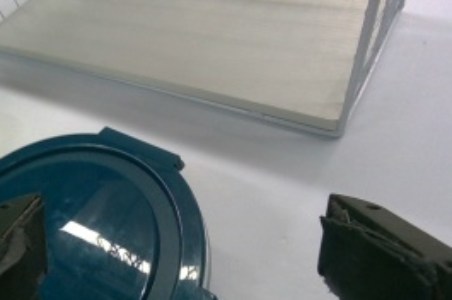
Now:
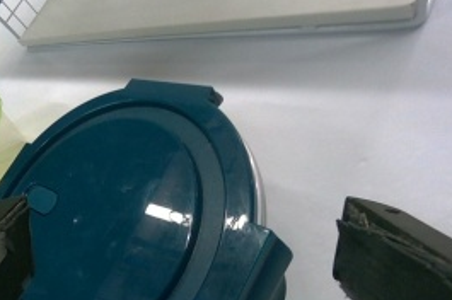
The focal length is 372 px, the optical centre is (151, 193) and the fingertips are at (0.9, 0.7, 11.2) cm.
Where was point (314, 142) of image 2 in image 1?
[247, 213]
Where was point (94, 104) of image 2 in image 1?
[66, 141]
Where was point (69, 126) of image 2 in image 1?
[37, 155]
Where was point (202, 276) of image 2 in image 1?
out of view
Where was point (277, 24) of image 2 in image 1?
[229, 103]
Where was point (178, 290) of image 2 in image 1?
out of view
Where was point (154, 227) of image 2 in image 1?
[113, 273]
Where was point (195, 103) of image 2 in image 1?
[162, 165]
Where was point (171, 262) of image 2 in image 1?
out of view
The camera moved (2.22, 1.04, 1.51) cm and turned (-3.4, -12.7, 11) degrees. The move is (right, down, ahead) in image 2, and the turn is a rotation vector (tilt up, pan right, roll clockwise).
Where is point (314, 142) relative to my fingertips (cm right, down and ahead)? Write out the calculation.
Same point in image 1: (247, 213)
Lens distortion: small
With the camera's turn undone = (247, 213) rotated by (3.4, 12.7, -11) degrees = (342, 163)
Shift in x = 342 − 314 = 28 px
Pixels from centre = 342 − 151 = 191 px
Depth = (focal length × move right − pixels from centre × move ahead) / shift = (372 × 2.22 − 191 × 1.51) / 28 = (825.84 − 288.41) / 28 = 537.43 / 28 = 19.2 cm
Right of the camera = (x − centre x) × depth / focal length = (314 − 151) × 19.2 / 372 = 8.4 cm
Down from the camera = (y − centre y) × depth / focal length = (142 − 193) × 19.2 / 372 = -2.6 cm
From the fingertips = (right, down, depth) − fingertips = (8.4, -2.6, 19.2) − (0.9, 0.7, 11.2) = (7.5, -3.3, 8.0) cm
Would the fingertips close on that exact spot? no
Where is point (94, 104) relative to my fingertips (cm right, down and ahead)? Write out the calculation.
Same point in image 1: (66, 141)
Lens distortion: small
With the camera's turn undone = (66, 141) rotated by (3.4, 12.7, -11) degrees = (139, 129)
Shift in x = 139 − 94 = 45 px
Pixels from centre = 139 − 151 = -12 px
Depth = (focal length × move right − pixels from centre × move ahead) / shift = (372 × 2.22 − (-12) × 1.51) / 45 = (825.84 − (-18.12)) / 45 = 843.96 / 45 = 18.8 cm
Right of the camera = (x − centre x) × depth / focal length = (94 − 151) × 18.8 / 372 = -2.9 cm
Down from the camera = (y − centre y) × depth / focal length = (104 − 193) × 18.8 / 372 = -4.5 cm
From the fingertips = (right, down, depth) − fingertips = (-2.9, -4.5, 18.8) − (0.9, 0.7, 11.2) = (-3.8, -5.2, 7.6) cm
Would the fingertips close on that exact spot? no
